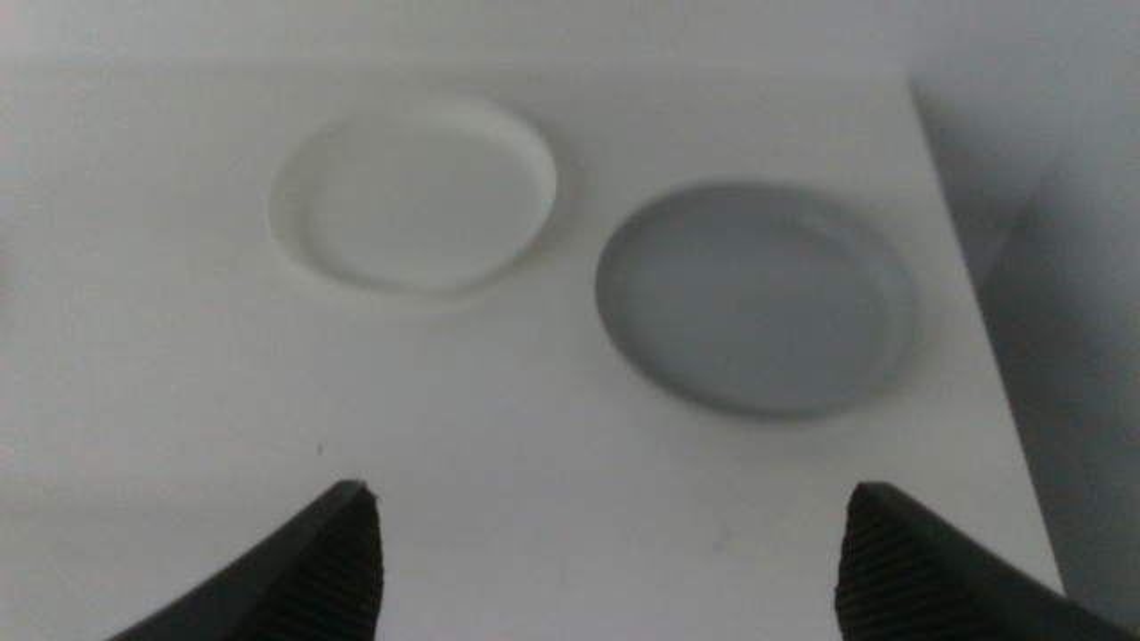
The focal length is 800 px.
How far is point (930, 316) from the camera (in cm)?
47.5
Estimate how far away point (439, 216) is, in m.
0.544
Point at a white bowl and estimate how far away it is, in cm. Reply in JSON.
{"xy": [414, 193], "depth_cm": 55.9}
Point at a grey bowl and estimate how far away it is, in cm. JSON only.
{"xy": [757, 292], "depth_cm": 48.9}
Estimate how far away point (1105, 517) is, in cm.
61.2
